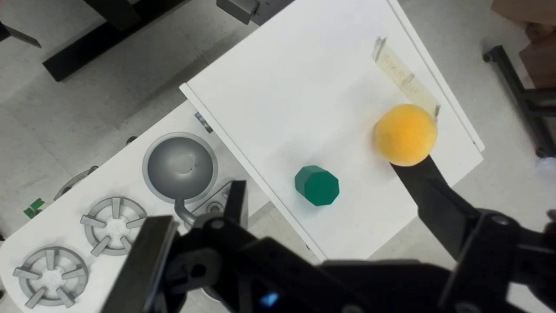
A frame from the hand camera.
1. I want to know how far the white toy counter at x=130, y=182 is from the camera. (Unit: cm) Just the number.
69.3
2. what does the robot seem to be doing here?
it seems to be handling a round fuzzy-looking object over a white surface by a toy kitchen.
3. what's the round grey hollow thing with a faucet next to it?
a toy sink
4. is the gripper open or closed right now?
it looks open, with its dark fingers spread well apart.
